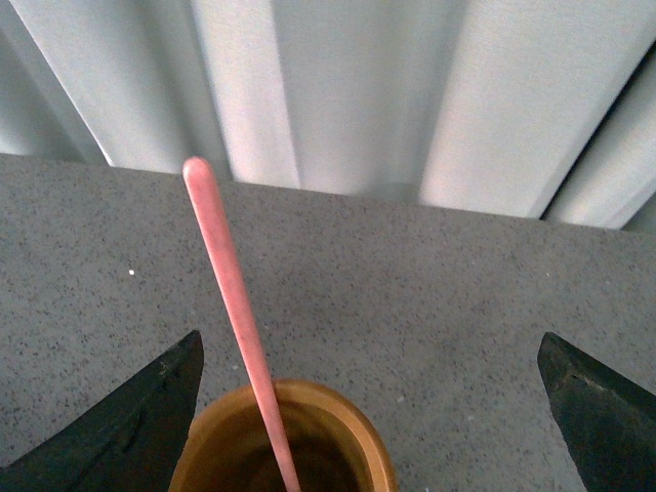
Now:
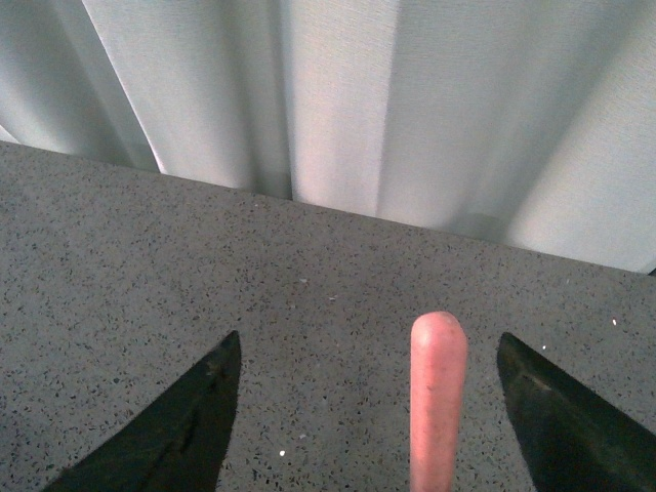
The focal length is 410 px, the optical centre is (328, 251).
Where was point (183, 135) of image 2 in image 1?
[123, 128]
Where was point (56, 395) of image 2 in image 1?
[20, 354]
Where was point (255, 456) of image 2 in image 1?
hidden
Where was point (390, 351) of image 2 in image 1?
[310, 295]
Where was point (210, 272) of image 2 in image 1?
[155, 244]
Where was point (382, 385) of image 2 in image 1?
[303, 323]
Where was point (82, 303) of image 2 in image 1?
[41, 279]
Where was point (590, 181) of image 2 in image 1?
[465, 138]
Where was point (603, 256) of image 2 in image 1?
[494, 205]
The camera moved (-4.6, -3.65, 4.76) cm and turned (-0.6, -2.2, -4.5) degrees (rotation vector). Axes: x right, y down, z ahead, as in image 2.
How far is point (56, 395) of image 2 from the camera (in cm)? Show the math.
Same point in image 1: (20, 354)
Lens distortion: small
With the camera's turn undone = (20, 354) rotated by (0.6, 2.2, 4.5) degrees = (38, 324)
Parallax in y = 324 - 395 = -71 px
Pixels from centre = 324 - 251 = 73 px
Depth = (focal length · move down - pixels from centre · move ahead) / parallax = (410 · (-3.65) - 73 · 4.76) / (-71) = (-1496.5 - 347.48) / (-71) = -1843.98 / (-71) = 26.0 cm
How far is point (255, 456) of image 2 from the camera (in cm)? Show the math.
Same point in image 1: hidden, so can't triangulate
Depth by eye ≈ 23.8 cm
